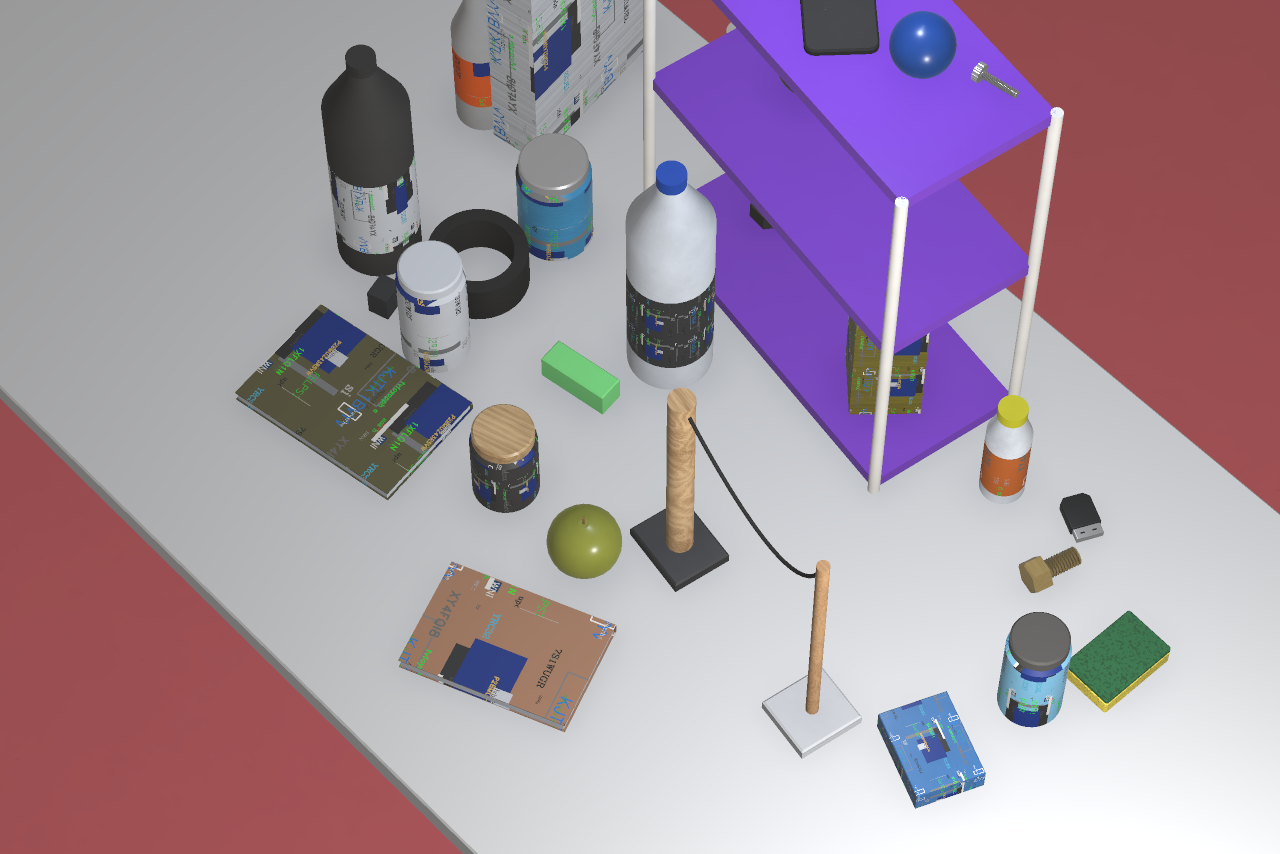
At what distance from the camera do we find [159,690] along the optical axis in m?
4.458

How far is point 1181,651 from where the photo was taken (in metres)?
3.637

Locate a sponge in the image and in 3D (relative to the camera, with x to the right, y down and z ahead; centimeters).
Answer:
(1117, 661), at (45.9, 22.5, 360.3)

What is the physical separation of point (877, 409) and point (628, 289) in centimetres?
28.4

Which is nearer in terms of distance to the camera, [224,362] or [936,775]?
[936,775]

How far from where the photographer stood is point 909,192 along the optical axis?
10.921 ft

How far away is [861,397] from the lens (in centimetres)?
373.8

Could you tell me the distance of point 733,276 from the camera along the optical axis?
385.6 cm

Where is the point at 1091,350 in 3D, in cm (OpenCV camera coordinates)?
(56.8, -9.6, 471.5)

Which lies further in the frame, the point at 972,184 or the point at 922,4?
the point at 972,184

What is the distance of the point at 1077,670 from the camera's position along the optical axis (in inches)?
141.65

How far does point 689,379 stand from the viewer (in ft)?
12.442

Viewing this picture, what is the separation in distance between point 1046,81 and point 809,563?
1.432 m

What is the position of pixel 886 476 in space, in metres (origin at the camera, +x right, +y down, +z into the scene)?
(0.245, 0.049, 3.733)

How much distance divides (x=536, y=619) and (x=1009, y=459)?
0.486 meters

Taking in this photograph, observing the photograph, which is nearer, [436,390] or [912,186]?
[912,186]

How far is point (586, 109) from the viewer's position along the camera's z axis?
3.986 metres

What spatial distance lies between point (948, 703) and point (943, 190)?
19.46 inches

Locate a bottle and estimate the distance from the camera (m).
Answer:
(1006, 452), 3.645 m
